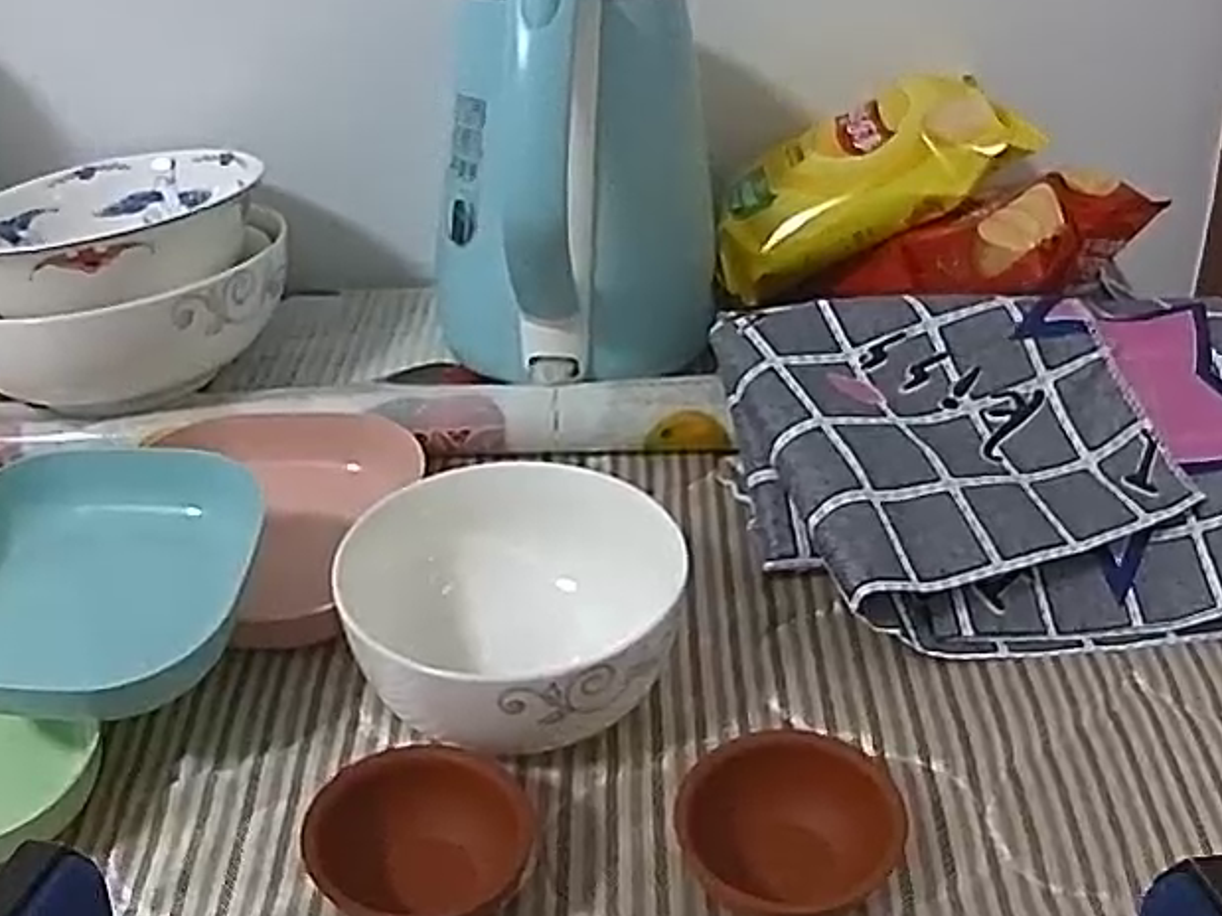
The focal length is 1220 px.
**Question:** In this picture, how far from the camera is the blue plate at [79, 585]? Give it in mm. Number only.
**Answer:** 441

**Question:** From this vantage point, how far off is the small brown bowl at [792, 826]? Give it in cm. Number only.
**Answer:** 37.9

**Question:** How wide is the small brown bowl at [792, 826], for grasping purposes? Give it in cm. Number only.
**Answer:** 6.8

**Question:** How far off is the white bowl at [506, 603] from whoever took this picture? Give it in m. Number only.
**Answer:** 0.459

